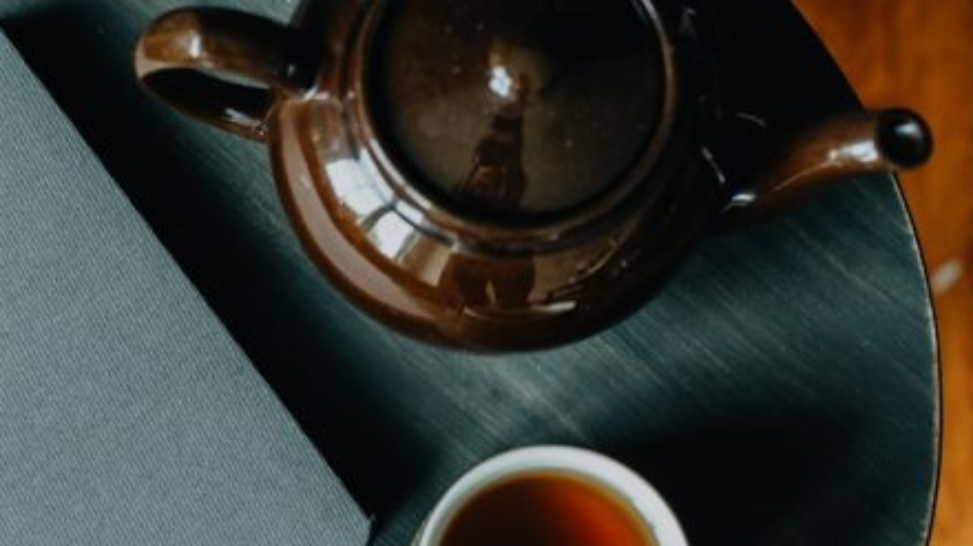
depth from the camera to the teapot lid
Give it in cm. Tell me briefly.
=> The depth is 67.0 cm.
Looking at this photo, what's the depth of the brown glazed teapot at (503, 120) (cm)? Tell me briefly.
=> The brown glazed teapot at (503, 120) sits about 67.4 cm away.
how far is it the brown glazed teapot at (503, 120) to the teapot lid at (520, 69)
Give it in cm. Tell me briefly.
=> Best guess: 1.5 cm.
